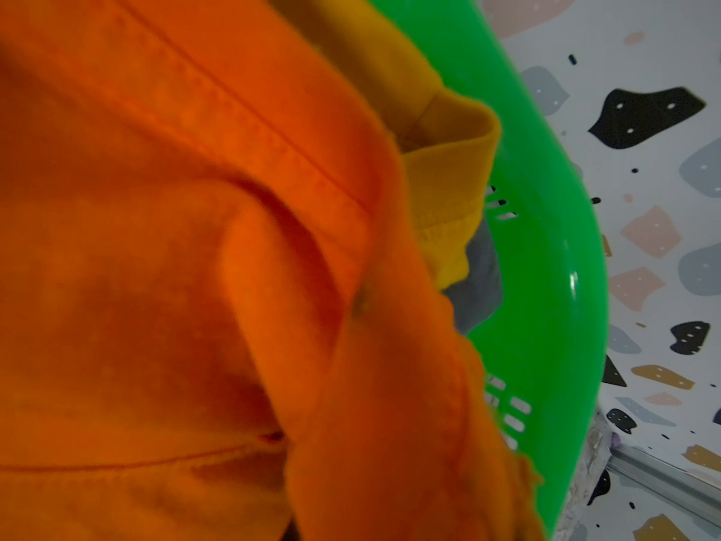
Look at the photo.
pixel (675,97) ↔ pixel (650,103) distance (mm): 9
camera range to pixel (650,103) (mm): 157
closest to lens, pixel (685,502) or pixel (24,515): pixel (24,515)
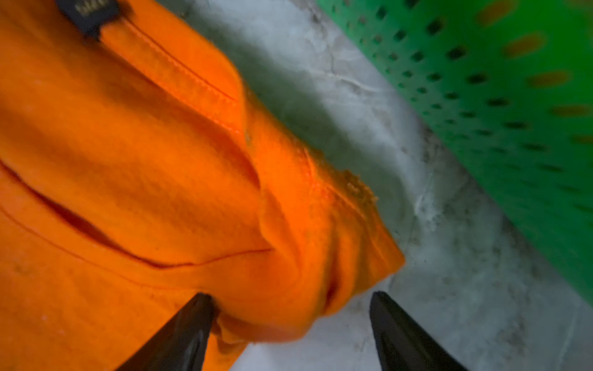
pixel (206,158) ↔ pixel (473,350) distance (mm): 185
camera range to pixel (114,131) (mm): 86
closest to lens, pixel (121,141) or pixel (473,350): pixel (121,141)
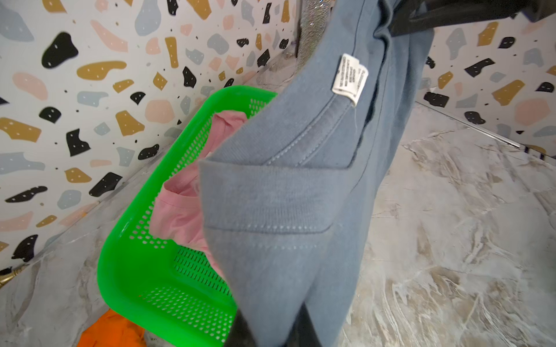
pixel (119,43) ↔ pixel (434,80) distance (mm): 684
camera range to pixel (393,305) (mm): 298
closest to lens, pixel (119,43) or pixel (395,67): pixel (395,67)
